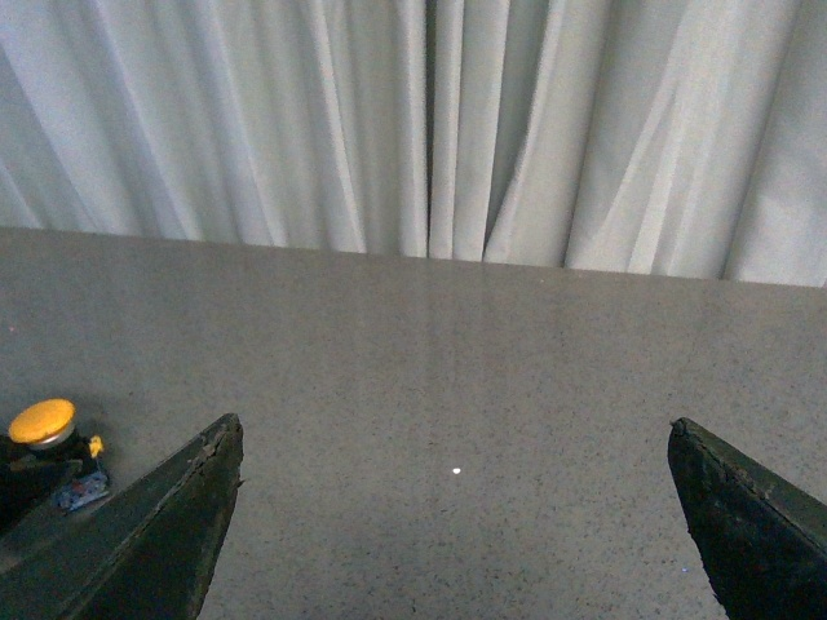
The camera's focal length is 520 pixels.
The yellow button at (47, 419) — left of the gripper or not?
Yes

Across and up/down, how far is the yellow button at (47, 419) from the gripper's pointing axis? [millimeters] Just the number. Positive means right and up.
-253, -160

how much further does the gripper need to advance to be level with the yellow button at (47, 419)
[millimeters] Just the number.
183

